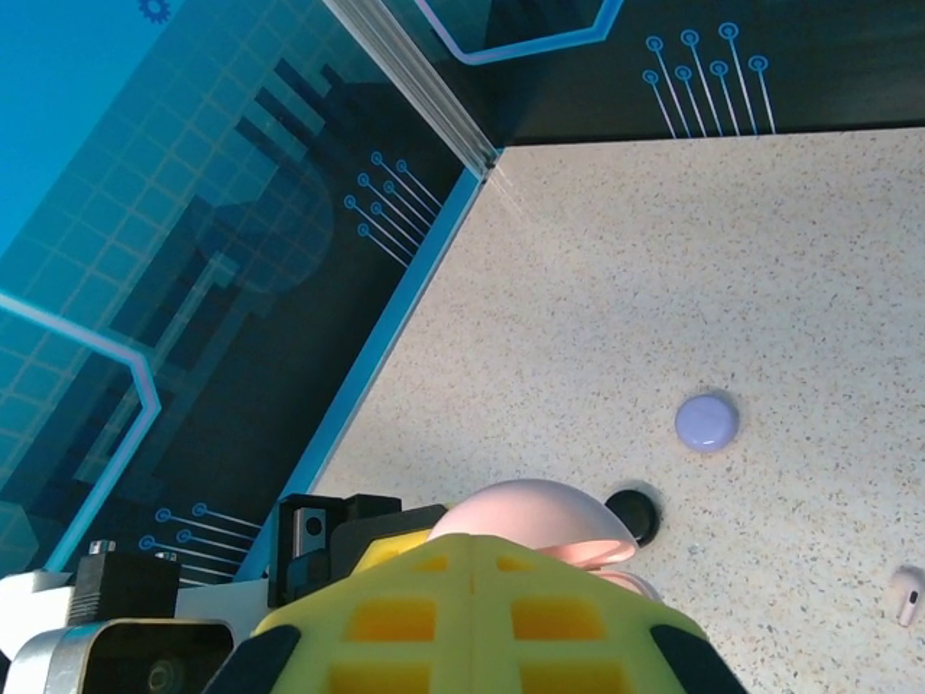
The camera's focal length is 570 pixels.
As the crow flies, the pink lid at (535, 518) to the lavender round case at (708, 421) is 40.5 centimetres.
For the lavender round case at (708, 421), the width is 4.8 centimetres.
The camera depth at the lavender round case at (708, 421) is 46.6 centimetres.
Comparing the black round case at (632, 512) with the pink lid, the object at greater depth is the black round case.
